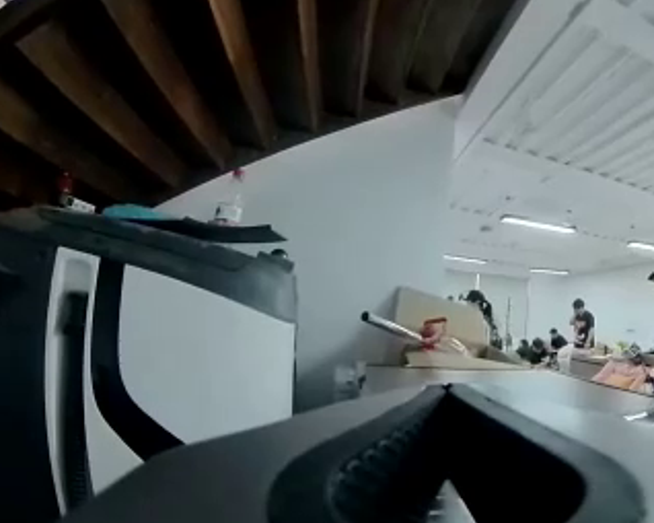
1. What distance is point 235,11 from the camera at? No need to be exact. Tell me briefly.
Approximately 95 cm.
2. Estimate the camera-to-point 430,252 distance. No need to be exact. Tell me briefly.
Approximately 188 cm.
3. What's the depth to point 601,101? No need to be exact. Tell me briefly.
I'd say 156 cm.
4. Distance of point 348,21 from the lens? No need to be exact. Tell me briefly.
113 cm, roughly.
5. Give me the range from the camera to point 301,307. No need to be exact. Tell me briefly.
It's roughly 182 cm from the lens.
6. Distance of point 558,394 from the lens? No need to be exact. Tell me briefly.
It's roughly 50 cm from the lens.
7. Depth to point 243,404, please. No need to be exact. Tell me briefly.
The camera is 49 cm from point 243,404.
